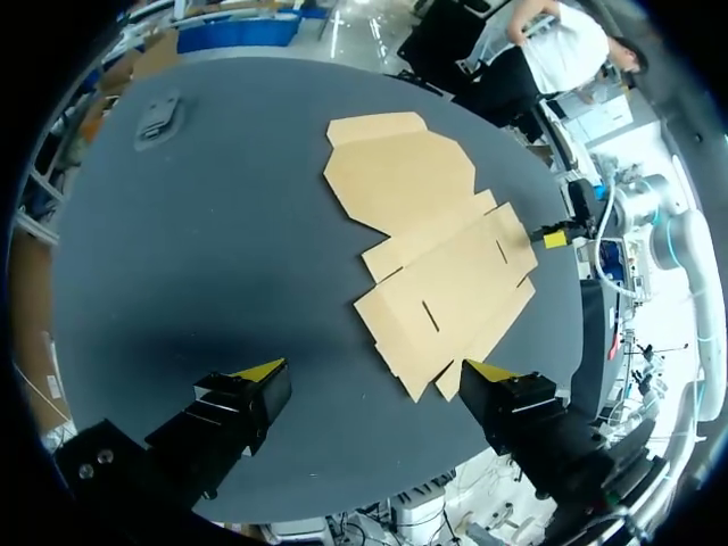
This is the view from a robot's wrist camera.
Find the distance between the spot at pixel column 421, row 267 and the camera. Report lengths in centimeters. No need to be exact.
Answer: ~29cm
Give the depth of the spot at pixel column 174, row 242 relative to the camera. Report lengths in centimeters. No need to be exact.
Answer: ~18cm
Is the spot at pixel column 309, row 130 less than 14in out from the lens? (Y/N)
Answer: Y
